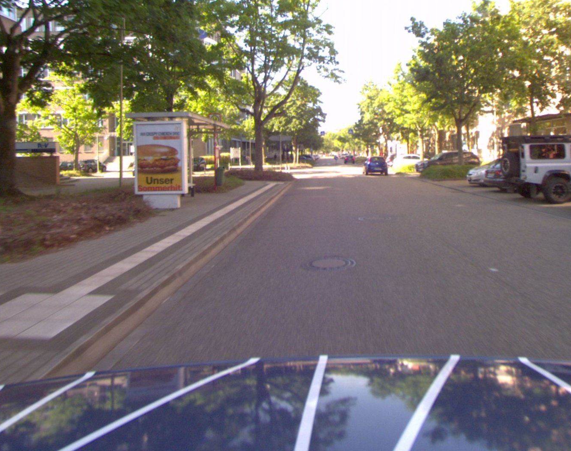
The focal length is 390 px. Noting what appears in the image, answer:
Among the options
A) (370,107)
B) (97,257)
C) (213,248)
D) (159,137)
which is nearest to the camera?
(97,257)

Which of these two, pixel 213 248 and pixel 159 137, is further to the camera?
pixel 159 137

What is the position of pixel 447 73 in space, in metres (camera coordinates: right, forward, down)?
(8.62, 18.83, -7.96)

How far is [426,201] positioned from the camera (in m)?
13.1

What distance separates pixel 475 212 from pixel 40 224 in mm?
10142

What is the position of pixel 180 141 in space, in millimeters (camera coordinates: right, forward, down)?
(-2607, 9927, -2137)

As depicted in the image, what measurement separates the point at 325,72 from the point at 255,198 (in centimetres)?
1658

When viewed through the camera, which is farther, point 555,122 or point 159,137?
point 555,122

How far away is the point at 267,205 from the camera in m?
12.6

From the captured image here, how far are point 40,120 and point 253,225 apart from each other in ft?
102

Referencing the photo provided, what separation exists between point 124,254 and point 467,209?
9.19 metres

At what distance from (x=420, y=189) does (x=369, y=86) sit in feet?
140

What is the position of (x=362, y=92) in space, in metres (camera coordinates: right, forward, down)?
(11.97, 56.11, -20.14)

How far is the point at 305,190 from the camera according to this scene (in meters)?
18.6

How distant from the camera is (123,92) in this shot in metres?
18.4

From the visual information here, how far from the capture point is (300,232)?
346 inches

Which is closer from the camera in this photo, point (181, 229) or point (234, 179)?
point (181, 229)

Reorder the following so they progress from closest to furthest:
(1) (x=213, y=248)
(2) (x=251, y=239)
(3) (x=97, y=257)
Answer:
1. (3) (x=97, y=257)
2. (1) (x=213, y=248)
3. (2) (x=251, y=239)

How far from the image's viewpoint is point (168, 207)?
10319mm

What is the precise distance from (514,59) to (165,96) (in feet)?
57.7

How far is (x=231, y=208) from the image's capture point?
1164 cm

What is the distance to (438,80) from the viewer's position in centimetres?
1981

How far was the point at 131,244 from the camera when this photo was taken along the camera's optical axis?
7.19 meters
